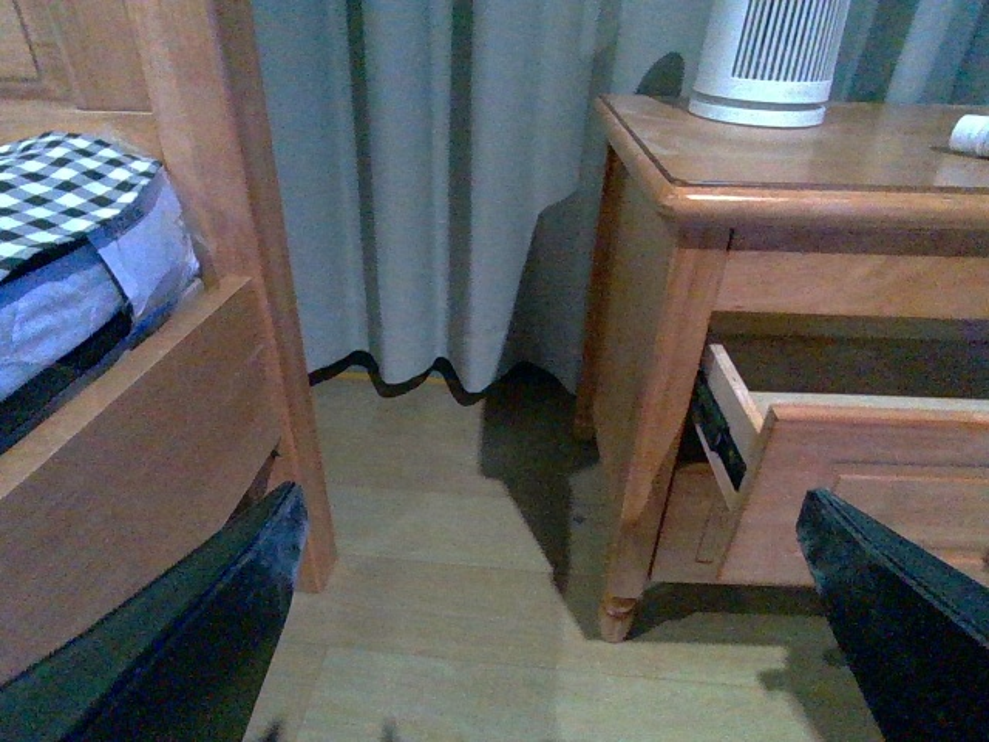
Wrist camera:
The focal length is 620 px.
### How far ahead of the fingertips, along the gripper's axis, is the drawer @ (904,456)? A rough figure will do. Use a full sentence.
Projected onto the approach axis, the distance from the fingertips to the drawer @ (904,456) comes to 200 millimeters.

### How far should the hand move laterally to line up with the drawer @ (904,456)? A rough figure will do. Use a full sentence.
I need to move sideways to line up with the drawer @ (904,456), and the move is 224 millimeters to the right.

